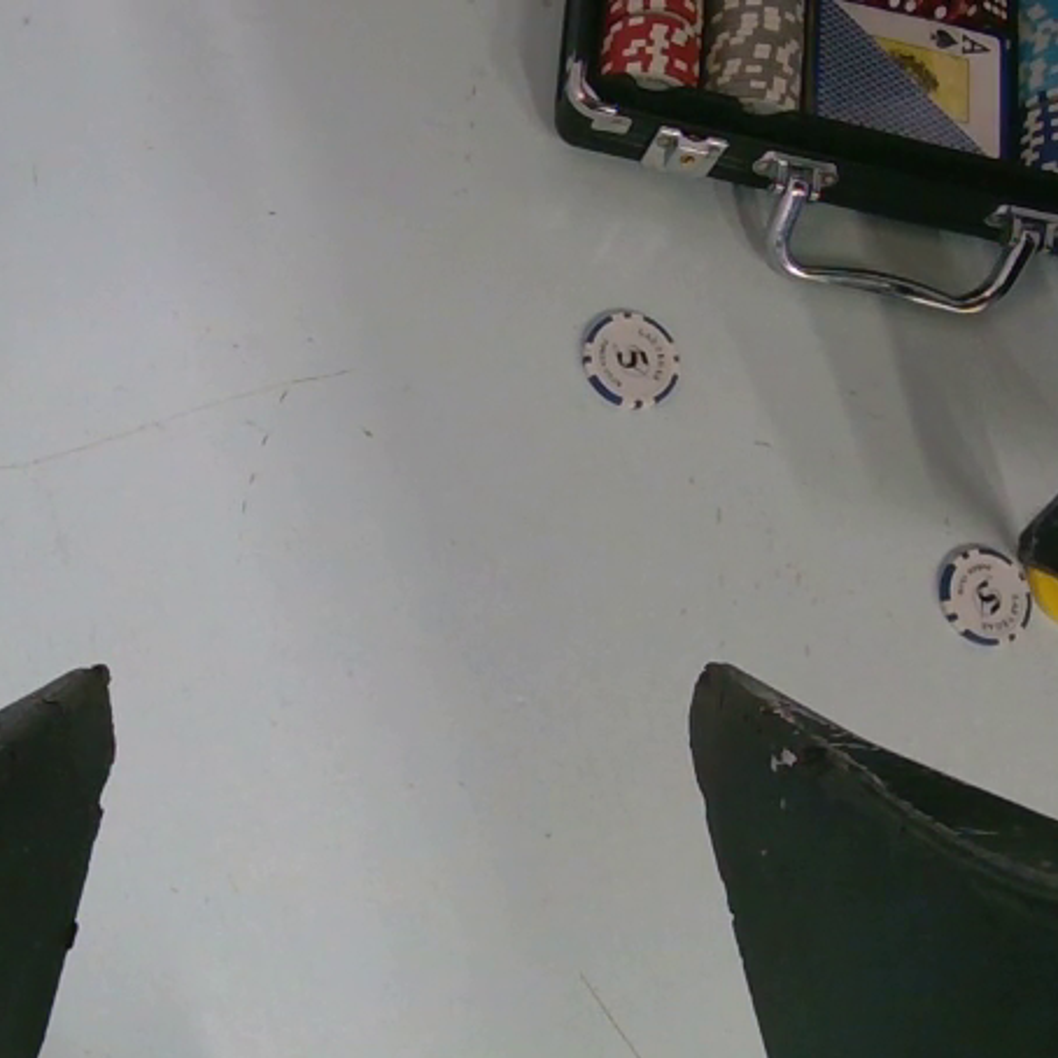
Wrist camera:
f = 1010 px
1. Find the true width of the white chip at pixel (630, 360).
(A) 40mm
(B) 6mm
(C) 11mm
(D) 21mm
(A)
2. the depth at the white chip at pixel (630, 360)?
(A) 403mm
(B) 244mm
(A)
